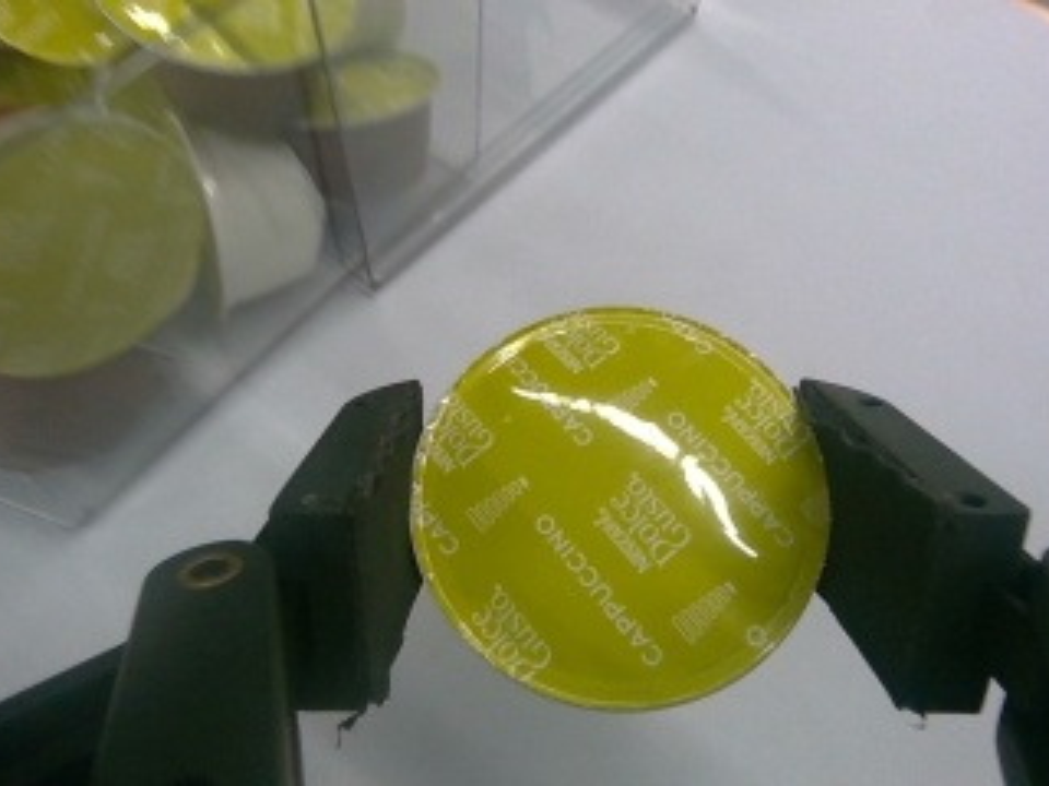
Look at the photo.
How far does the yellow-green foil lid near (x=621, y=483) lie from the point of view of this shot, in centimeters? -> The depth is 8.9 cm.
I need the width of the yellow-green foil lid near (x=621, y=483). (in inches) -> It measures about 2.0 in.
